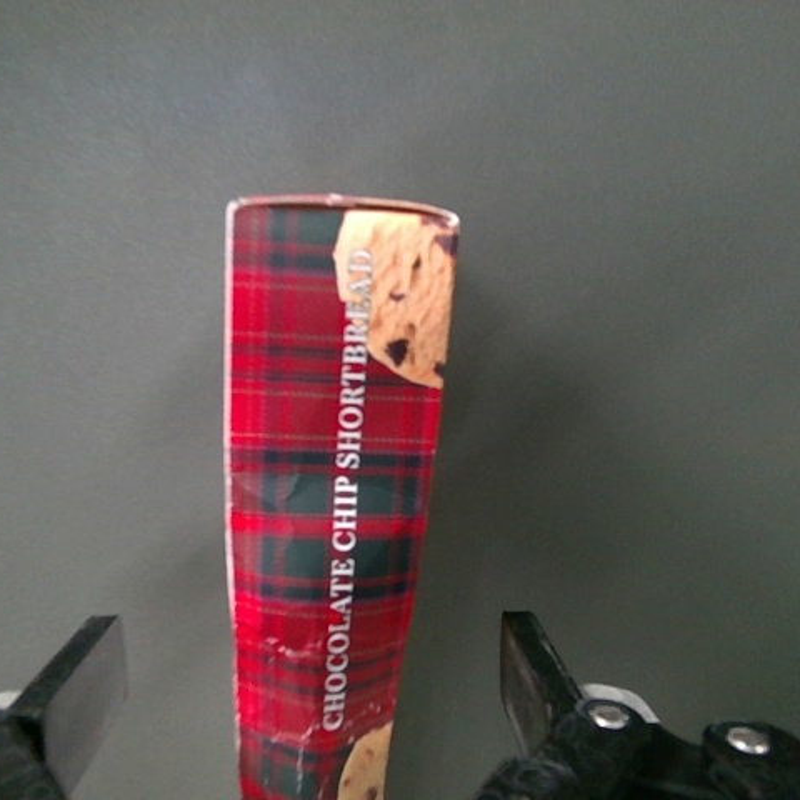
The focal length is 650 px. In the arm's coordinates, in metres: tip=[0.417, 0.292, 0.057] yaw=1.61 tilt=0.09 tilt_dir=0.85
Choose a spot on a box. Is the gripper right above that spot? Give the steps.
Box: at (337, 502)
Where the gripper would land: (306, 615)
Gap right in the picture ≈ 0.007 m
Gap up in the picture ≈ 0.042 m
Picture right, in the arm's axes = (cos(yaw), sin(yaw)) = (cos(1.61), sin(1.61)) = (-0.039, 0.999)
Picture up, in the arm's axes = (-sin(yaw), cos(yaw)) = (-0.999, -0.039)
Move = gap right × picture right + gap up × picture up = 0.007 × (-0.039, 0.999) + 0.042 × (-0.999, -0.039) = (-0.042, 0.005) m
Goal = tip + move = (0.417, 0.292) + (-0.042, 0.005) = (0.375, 0.297) m
Distance to move = √((-0.042)² + 0.005²) = 0.042 m
Lined up (within 0.02 m)? 0.042 ≥ 0.02, so no
